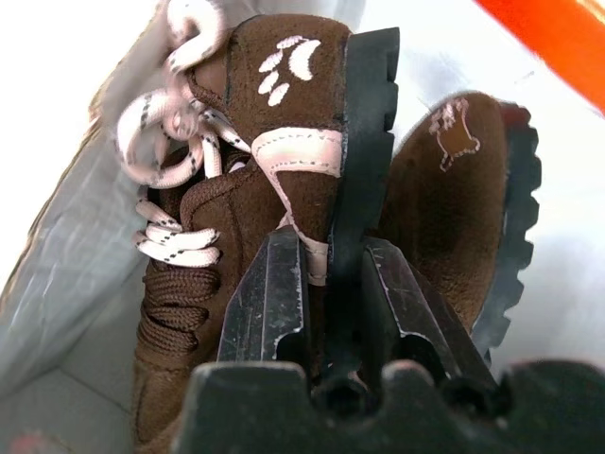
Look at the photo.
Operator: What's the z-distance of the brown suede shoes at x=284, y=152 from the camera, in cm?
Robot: 9.2
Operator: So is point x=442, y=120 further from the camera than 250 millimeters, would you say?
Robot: no
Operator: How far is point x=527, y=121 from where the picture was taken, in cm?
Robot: 11.0
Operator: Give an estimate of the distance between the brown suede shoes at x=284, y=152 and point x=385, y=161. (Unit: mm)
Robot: 25
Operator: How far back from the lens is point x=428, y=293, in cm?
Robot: 7.6
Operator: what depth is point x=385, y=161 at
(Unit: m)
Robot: 0.091
